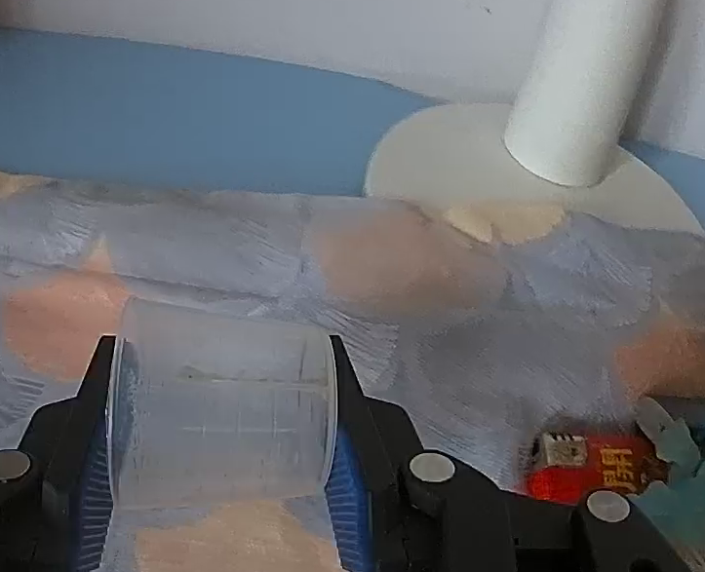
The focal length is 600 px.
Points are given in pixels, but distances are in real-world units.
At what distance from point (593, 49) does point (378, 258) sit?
119 mm

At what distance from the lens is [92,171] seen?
23.0 centimetres

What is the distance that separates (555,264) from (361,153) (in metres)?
0.110

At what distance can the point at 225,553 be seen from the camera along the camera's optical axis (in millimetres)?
139

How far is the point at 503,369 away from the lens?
180 mm

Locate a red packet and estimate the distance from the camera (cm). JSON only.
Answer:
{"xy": [599, 466], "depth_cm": 16.0}

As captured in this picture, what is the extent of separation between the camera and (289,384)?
11.2 centimetres

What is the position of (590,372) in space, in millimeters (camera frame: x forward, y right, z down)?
(181, 76, 29)

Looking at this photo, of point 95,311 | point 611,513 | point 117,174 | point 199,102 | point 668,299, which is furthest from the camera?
point 199,102

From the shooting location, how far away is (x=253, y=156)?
25.4 cm

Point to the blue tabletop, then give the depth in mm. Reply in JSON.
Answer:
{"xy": [126, 95], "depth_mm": 272}

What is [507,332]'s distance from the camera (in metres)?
0.185

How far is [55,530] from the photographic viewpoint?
69 millimetres

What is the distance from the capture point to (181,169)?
24.0 cm

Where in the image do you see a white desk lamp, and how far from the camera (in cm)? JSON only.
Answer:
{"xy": [584, 76], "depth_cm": 21.8}

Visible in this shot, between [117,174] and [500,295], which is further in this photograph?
[117,174]

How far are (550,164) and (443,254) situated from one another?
0.087 meters

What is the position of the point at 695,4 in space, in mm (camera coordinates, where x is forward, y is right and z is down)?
(270, 200, -140)

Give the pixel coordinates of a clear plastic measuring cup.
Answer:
(228, 412)

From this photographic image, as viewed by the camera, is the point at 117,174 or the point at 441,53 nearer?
the point at 117,174

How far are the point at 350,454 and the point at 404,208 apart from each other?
12.6 centimetres
